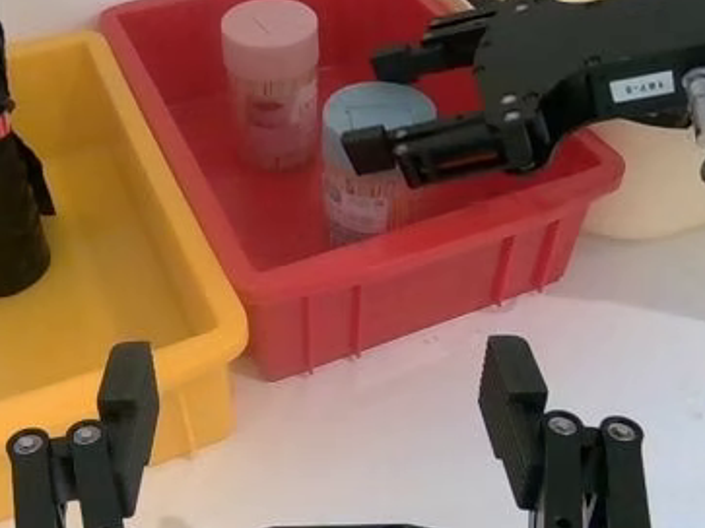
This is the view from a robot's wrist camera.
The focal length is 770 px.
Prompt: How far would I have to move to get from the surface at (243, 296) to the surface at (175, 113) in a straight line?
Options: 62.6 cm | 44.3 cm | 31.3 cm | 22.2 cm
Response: 22.2 cm

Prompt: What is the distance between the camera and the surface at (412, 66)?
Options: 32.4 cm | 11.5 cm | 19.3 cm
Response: 32.4 cm

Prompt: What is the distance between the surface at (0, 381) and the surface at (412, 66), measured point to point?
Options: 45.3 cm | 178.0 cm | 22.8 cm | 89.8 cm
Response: 22.8 cm

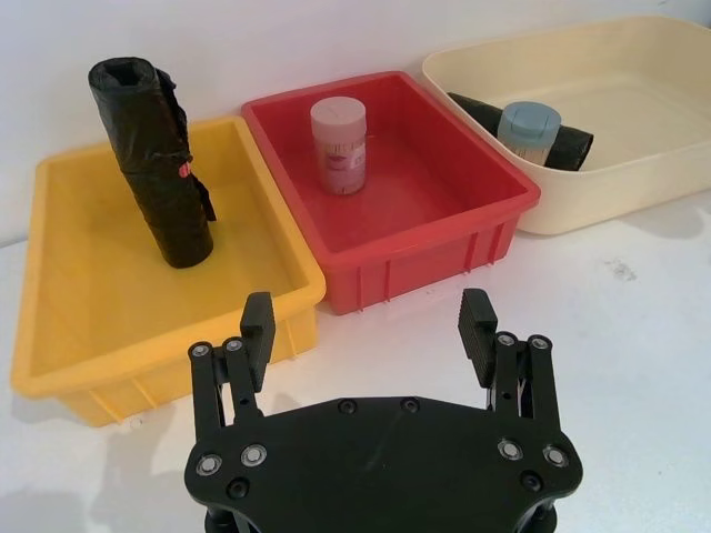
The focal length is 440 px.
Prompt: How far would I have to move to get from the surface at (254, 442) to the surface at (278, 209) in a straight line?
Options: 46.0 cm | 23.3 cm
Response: 23.3 cm

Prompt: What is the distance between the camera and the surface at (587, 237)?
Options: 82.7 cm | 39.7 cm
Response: 39.7 cm

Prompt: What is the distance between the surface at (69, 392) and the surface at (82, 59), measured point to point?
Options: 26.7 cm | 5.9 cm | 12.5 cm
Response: 26.7 cm

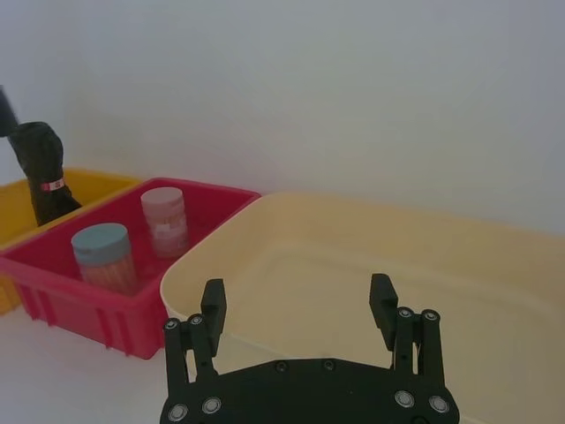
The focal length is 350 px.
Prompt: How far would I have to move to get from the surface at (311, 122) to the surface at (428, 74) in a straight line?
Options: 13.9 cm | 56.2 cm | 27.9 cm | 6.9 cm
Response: 13.9 cm

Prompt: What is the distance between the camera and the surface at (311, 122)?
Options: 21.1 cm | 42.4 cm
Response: 42.4 cm

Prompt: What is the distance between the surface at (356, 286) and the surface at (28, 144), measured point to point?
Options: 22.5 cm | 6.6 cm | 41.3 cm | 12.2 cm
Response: 41.3 cm

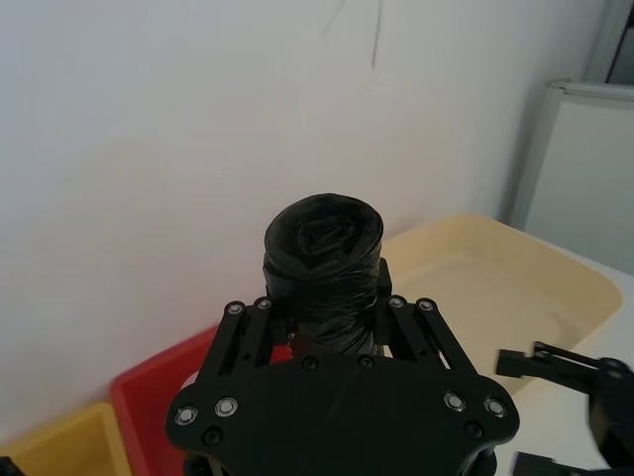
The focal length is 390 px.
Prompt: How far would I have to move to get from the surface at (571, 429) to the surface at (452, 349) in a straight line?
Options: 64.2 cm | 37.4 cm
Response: 37.4 cm

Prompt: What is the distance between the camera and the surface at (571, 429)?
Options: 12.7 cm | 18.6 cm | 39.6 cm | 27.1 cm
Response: 39.6 cm

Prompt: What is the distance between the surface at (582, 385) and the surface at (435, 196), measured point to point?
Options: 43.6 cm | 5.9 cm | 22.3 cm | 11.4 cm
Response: 43.6 cm

